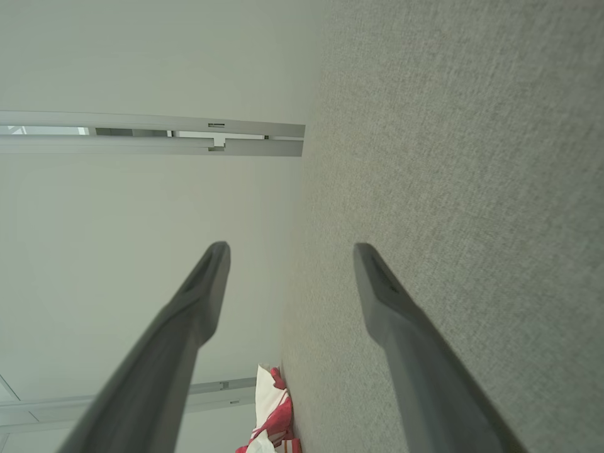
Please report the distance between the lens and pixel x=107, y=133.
64.0 cm.
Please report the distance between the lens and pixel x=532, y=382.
12.3 cm.
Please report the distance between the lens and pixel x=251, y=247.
88.5 cm.
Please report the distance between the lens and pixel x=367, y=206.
22.8 cm.
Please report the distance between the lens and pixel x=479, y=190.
14.1 cm.
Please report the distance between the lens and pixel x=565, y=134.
10.8 cm.
